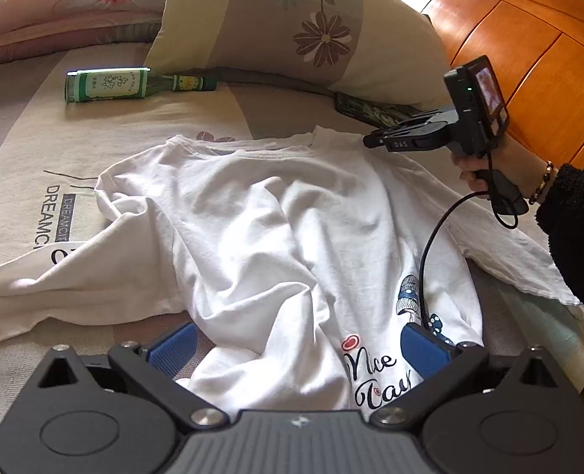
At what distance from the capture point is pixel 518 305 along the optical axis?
33.2 centimetres

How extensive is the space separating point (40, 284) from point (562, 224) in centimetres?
48.2

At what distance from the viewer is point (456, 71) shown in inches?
9.57

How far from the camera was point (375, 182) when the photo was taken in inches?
14.77

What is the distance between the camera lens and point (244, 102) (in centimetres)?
45.7

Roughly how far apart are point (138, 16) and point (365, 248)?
688mm

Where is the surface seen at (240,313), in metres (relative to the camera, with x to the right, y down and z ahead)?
(-0.033, 0.048, 0.195)

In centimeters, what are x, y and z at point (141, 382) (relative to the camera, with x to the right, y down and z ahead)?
(-4.0, 3.8, 7.0)

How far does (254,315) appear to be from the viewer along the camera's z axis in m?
0.194

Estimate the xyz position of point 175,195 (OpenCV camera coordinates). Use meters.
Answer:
(-0.112, -0.041, 0.288)

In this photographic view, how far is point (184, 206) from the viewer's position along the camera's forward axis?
0.284 m

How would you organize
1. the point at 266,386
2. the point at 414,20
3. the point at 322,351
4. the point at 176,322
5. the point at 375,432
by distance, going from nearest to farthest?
the point at 375,432 < the point at 266,386 < the point at 322,351 < the point at 176,322 < the point at 414,20

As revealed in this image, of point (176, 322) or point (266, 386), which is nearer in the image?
point (266, 386)

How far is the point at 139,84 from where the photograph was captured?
1.270 feet

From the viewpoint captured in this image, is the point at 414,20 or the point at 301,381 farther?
the point at 414,20

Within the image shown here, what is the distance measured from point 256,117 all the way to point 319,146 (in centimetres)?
10.5

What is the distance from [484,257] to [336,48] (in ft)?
1.401

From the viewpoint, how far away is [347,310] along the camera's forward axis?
0.231 metres

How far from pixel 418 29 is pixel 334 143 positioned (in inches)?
16.25

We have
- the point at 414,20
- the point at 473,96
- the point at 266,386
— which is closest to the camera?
the point at 266,386

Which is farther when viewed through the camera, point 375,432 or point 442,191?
point 442,191

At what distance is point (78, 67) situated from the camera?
0.438m

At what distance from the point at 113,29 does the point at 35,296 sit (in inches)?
25.84
